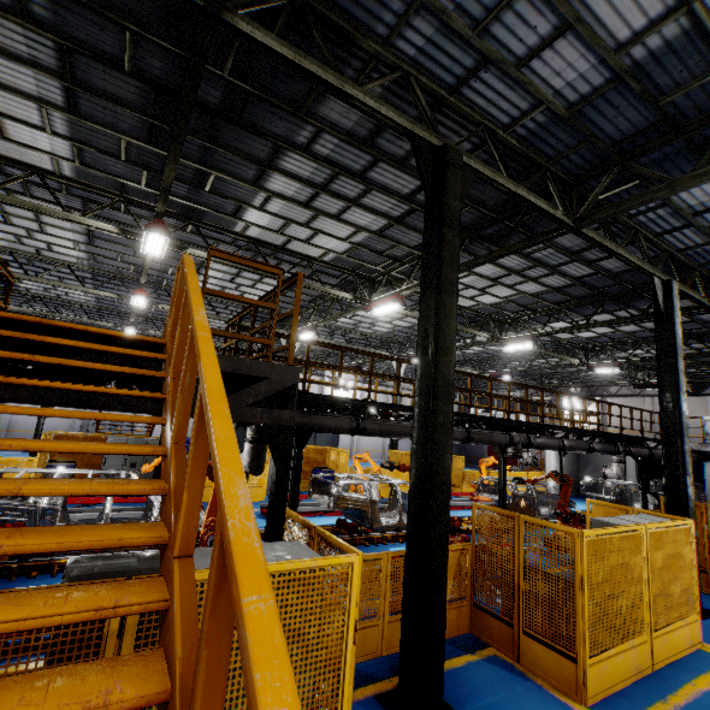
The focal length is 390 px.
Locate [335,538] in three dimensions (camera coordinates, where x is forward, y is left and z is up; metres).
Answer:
(4.23, 0.22, -2.00)

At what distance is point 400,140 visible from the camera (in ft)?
25.4

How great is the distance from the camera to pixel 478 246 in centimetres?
1186

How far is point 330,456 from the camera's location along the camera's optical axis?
2018 cm

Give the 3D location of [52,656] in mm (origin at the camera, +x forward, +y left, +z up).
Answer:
(2496, 1994, -1981)

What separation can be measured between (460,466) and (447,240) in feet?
64.5

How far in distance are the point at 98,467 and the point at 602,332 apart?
78.0 feet

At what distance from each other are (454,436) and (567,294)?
26.1 ft

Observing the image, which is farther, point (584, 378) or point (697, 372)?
point (584, 378)

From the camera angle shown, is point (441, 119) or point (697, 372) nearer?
point (441, 119)

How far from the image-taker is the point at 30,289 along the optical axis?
20.3m

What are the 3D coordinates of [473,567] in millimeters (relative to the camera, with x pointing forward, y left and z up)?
(7245, -2185, -3929)

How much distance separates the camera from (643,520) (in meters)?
7.54

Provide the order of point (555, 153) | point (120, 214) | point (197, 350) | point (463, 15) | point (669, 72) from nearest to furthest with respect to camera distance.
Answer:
point (197, 350), point (463, 15), point (669, 72), point (555, 153), point (120, 214)

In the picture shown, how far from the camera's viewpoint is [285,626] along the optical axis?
11.3 feet

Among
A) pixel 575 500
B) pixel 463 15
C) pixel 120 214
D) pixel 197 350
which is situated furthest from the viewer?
pixel 575 500

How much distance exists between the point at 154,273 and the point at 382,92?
1357 cm

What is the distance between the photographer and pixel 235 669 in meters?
3.18

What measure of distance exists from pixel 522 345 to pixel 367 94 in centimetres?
1458

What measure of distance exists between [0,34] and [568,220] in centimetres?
1075

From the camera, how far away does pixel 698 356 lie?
60.4ft

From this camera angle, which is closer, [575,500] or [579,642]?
[579,642]

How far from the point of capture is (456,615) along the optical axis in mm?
6987
